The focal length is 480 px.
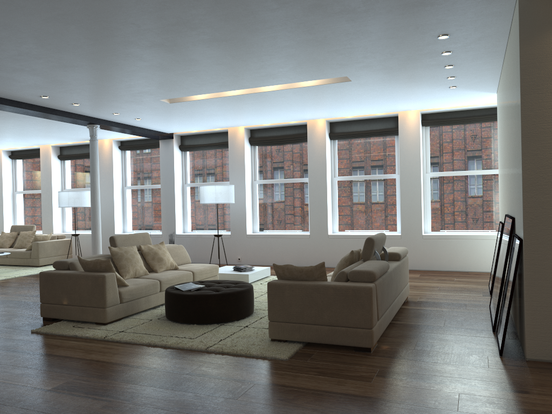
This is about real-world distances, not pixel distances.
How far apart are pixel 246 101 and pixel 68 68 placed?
9.42 feet

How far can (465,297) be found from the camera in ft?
21.1

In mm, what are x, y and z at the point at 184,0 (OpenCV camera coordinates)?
(-745, -1677, 3877)

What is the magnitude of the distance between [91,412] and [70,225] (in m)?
10.6

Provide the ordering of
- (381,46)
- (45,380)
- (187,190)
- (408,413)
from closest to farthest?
(408,413) → (45,380) → (381,46) → (187,190)

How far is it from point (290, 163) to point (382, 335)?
615 centimetres

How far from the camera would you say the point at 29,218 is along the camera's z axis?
13383 millimetres

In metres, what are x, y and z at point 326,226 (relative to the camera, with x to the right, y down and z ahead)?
(1.03, 0.39, 9.74)

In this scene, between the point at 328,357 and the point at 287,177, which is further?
the point at 287,177

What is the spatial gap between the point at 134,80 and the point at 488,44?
4313 millimetres

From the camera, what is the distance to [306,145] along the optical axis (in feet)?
33.7

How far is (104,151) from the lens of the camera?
39.0 ft

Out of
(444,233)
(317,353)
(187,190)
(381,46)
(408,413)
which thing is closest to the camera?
(408,413)

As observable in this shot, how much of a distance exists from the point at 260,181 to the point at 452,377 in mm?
7495

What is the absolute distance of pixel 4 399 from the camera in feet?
11.0

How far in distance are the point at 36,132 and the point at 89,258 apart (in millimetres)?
5550

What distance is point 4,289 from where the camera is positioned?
26.4 ft

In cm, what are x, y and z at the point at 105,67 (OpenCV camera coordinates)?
(-202, -166, 569)

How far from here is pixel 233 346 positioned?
4.41m

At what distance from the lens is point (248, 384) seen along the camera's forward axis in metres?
3.53

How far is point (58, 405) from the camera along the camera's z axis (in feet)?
10.6

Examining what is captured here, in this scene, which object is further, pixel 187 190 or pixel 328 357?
pixel 187 190

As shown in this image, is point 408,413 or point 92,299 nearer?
point 408,413
